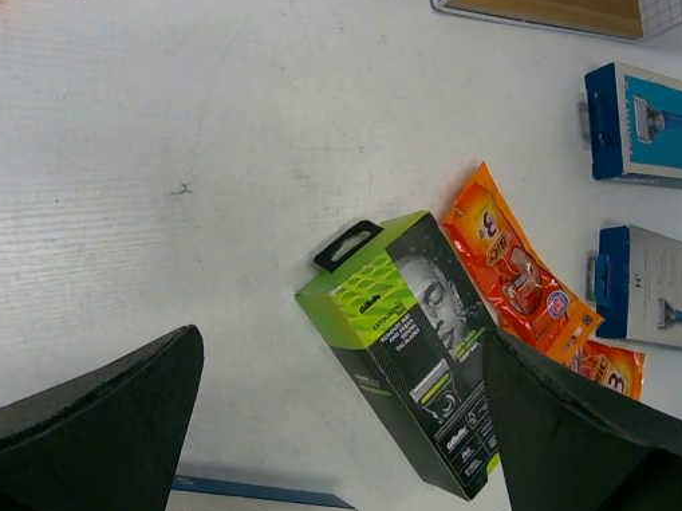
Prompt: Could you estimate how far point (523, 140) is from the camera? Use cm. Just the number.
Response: 48.9

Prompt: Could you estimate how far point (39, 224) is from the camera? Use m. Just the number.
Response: 0.296

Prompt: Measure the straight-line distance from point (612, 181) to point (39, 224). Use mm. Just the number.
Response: 525

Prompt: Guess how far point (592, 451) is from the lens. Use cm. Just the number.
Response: 7.7

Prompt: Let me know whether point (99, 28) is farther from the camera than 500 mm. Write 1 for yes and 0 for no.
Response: 0

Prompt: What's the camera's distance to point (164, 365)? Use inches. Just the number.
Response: 4.8

